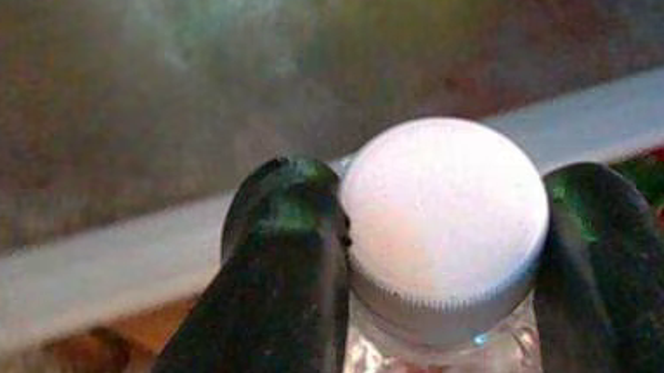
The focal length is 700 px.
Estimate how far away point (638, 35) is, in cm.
34.1
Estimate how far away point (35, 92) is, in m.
0.307
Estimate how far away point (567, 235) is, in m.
0.084
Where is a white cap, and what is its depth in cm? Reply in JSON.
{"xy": [442, 196], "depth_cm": 9.1}
